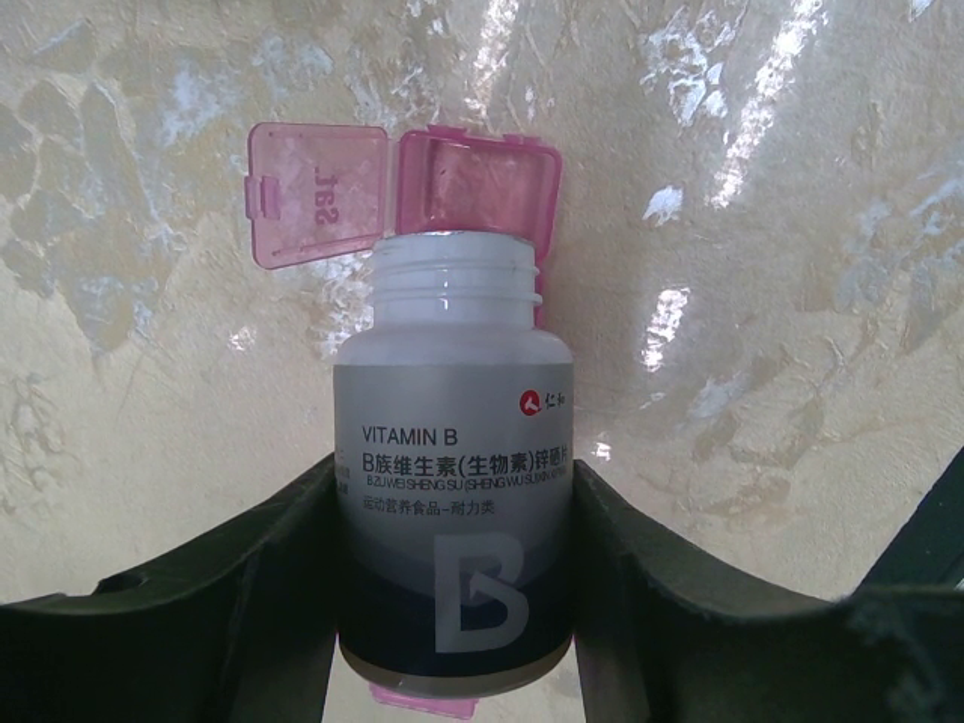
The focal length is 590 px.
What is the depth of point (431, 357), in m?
0.102
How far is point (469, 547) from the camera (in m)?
0.102
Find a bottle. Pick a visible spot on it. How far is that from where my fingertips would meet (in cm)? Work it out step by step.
Where the fingertips would meet: at (459, 463), depth ≈ 14.8 cm
Bottle: at (454, 392), depth ≈ 10.1 cm
Ahead = object depth - fingertip depth = 10.1 - 14.8 = -4.7 cm
Right of the fingertips ≈ 0.2 cm
Down from the fingertips ≈ -2.0 cm
Straight-line distance = sqrt(ahead^2 + right^2 + down^2) = sqrt((-4.7)^2 + 0.2^2 + (-2.0)^2) = 5.1 cm
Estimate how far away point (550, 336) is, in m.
0.117
